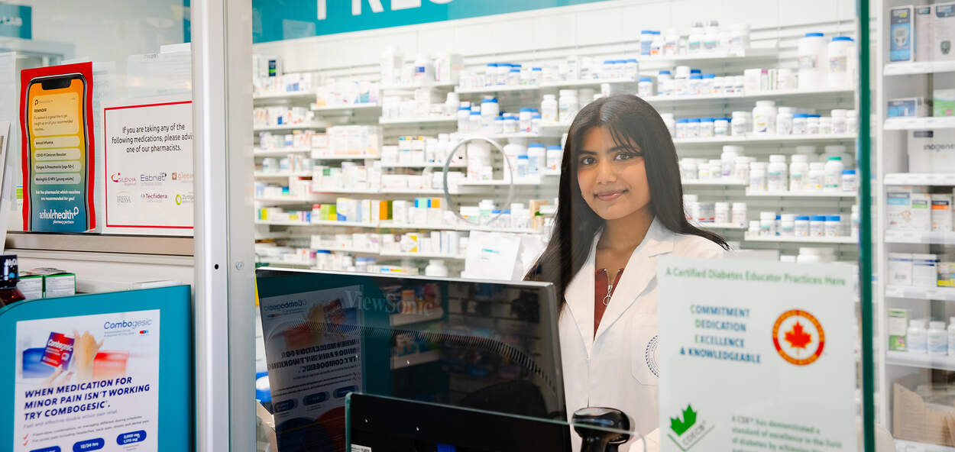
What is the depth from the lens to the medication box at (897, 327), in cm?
107.2
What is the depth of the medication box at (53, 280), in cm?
150.4
